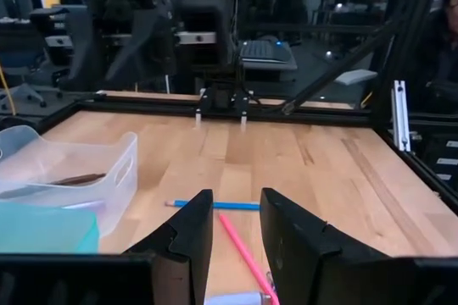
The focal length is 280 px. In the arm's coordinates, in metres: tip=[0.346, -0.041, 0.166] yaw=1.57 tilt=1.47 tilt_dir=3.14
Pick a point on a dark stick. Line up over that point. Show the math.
Dark stick: at (75, 180)
Going straight down, the gripper lands: below the picture
Error right in the picture ≈ -0.208 m
Error up in the picture ≈ 0.258 m
Picture right, in the arm's axes = (cos(yaw), sin(yaw)) = (cos(1.57), sin(1.57)) = (0.001, 1.000)
Picture up, in the arm's axes = (-sin(yaw), cos(yaw)) = (-1.000, 0.001)
Move = error right × picture right + error up × picture up = -0.208 × (0.001, 1.000) + 0.258 × (-1.000, 0.001) = (-0.258, -0.208) m
Goal = tip + move = (0.346, -0.041) + (-0.258, -0.208) = (0.088, -0.249) m
Length of the move = √((-0.258)² + (-0.208)²) = 0.331 m
Lined up before the move (within 0.02 m)? 0.331 ≥ 0.02, so no
